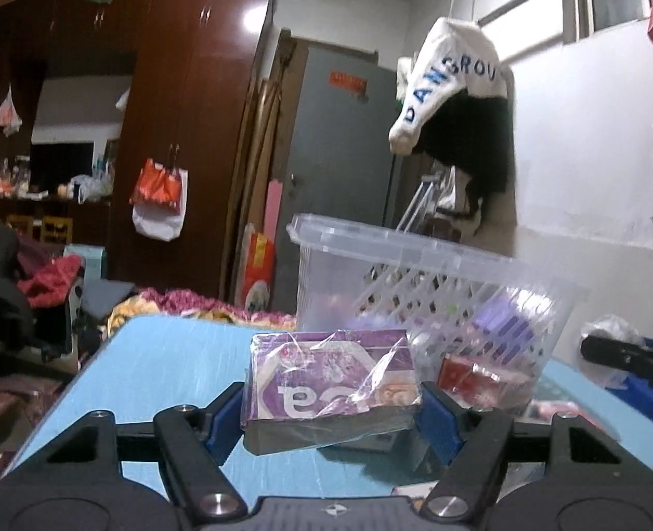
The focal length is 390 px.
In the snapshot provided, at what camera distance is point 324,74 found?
250.8cm

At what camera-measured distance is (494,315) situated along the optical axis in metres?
0.299

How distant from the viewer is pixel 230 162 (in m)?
2.237

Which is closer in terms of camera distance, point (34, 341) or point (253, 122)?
point (34, 341)

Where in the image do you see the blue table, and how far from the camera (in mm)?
(166,370), 284 mm

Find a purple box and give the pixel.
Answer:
[330, 386]

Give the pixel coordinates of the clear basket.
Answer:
[436,292]

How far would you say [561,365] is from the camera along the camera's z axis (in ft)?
1.536

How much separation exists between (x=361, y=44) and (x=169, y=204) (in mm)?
1893

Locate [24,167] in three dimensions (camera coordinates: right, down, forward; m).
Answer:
(-2.255, -0.803, 2.187)

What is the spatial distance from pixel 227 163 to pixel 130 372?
213.4cm

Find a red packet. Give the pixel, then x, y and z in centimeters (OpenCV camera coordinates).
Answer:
(475, 380), at (9.2, 6.9, 21.8)

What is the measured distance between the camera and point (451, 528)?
0.049 m

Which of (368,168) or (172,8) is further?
(368,168)

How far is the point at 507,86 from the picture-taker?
1333 mm

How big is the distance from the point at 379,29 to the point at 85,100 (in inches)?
92.77

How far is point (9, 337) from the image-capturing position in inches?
22.63

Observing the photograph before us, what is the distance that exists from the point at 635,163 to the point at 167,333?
1.076 metres

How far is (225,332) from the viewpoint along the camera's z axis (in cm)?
39.0

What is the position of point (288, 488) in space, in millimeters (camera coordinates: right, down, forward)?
(-21, 118, 181)

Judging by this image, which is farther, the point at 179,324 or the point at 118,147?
the point at 118,147
